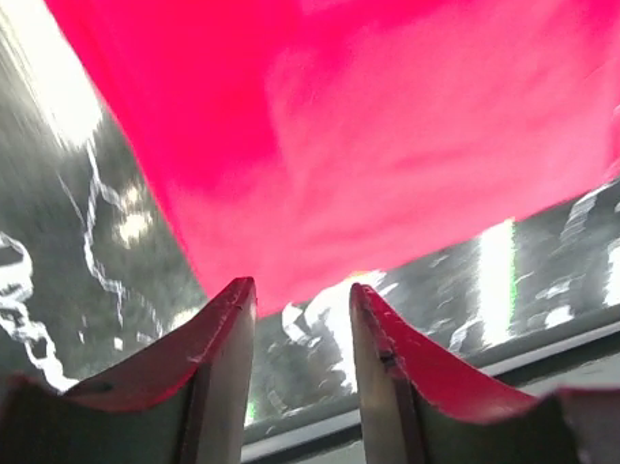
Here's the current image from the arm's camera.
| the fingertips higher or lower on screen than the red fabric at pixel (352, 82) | lower |
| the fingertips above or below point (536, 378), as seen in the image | above |
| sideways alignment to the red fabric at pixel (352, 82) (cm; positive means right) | +1.6 |
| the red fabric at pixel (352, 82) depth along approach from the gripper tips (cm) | 7.0 |
